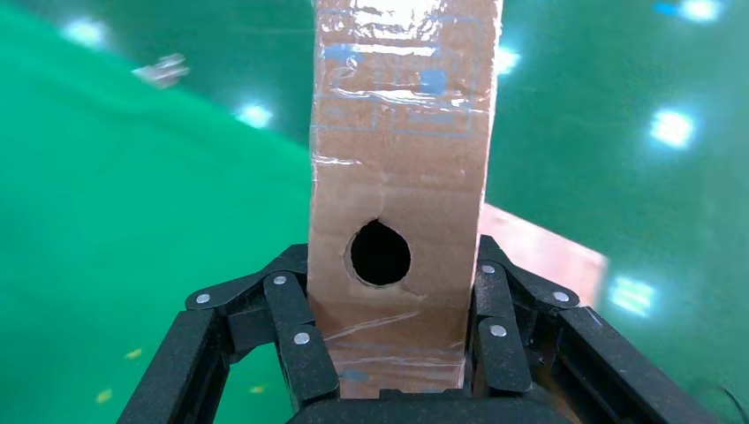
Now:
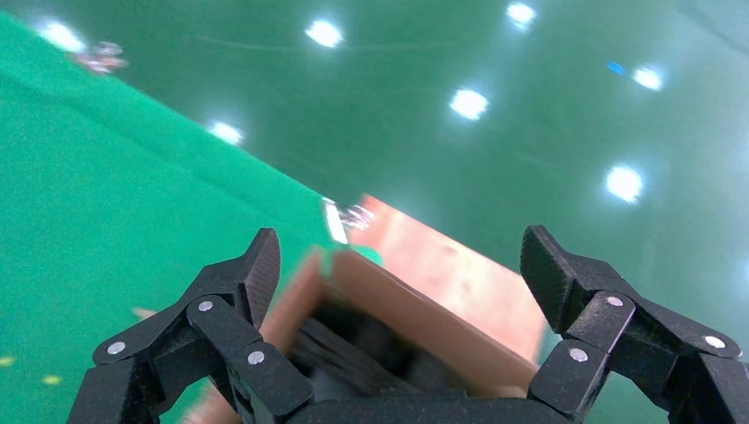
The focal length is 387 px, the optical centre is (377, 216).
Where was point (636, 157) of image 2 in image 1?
[685, 102]
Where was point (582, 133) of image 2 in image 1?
[628, 85]
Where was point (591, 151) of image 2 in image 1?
[638, 102]
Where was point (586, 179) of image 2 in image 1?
[634, 132]
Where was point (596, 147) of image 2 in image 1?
[643, 97]
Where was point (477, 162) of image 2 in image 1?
[525, 128]
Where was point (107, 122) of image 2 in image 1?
[178, 134]
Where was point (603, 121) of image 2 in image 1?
[649, 69]
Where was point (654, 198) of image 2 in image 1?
[707, 142]
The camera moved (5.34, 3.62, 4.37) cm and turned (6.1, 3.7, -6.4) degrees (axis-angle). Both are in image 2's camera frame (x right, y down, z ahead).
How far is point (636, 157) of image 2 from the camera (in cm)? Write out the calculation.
Same point in image 1: (685, 102)
Lens distortion: small
Without the rotation = (685, 102) rotated by (-6.1, -3.7, 6.4) degrees = (648, 181)
Parallax in y = 181 - 157 = 24 px
Pixels from centre = 181 - 216 = -35 px
Depth = (focal length * move down - pixels from centre * move ahead) / parallax = (387 * 3.62 - (-35) * 4.37) / 24 = (1400.94 - (-152.95)) / 24 = 1553.89 / 24 = 64.7 cm
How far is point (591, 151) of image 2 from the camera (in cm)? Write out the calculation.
Same point in image 1: (638, 102)
Lens distortion: small
Without the rotation = (638, 102) rotated by (-6.1, -3.7, 6.4) degrees = (606, 175)
Parallax in y = 175 - 151 = 24 px
Pixels from centre = 175 - 216 = -41 px
Depth = (focal length * move down - pixels from centre * move ahead) / parallax = (387 * 3.62 - (-41) * 4.37) / 24 = (1400.94 - (-179.17)) / 24 = 1580.11 / 24 = 65.8 cm
